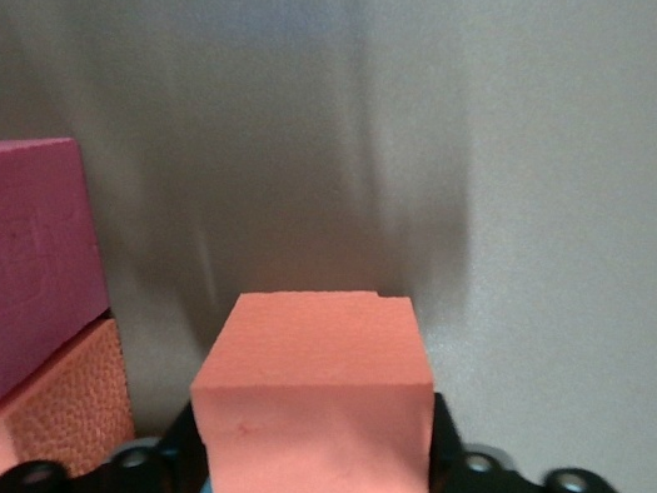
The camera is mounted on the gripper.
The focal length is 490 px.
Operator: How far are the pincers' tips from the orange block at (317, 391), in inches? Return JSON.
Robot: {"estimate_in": 2.3}
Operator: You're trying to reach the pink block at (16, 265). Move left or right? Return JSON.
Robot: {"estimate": "left"}
